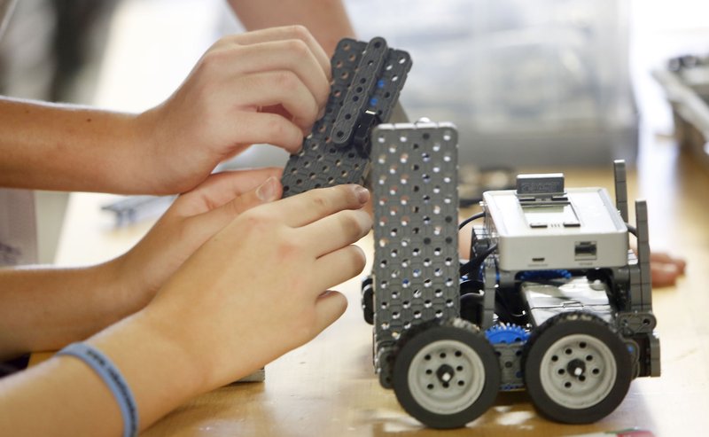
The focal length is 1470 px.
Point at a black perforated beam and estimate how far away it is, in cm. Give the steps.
Pixel: (348, 115)
Opposite edges: (292, 195), (385, 42)
Span in pixels = √((385 - 292)² + (195 - 42)²) = 179 px
Actual span ≈ 11.6 cm
Distance = focal length × actual span / span in pixels = 1470 × 11.6 / 179 = 95.3 cm
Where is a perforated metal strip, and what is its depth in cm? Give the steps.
Pixel: (414, 227)
Opposite edges: (380, 360), (419, 122)
Span in pixels = √((419 - 380)² + (360 - 122)²) = 241 px
Actual span ≈ 13.8 cm
Distance = focal length × actual span / span in pixels = 1470 × 13.8 / 241 = 84.2 cm
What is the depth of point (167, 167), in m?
1.01
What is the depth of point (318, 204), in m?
0.90
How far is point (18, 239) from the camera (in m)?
1.14
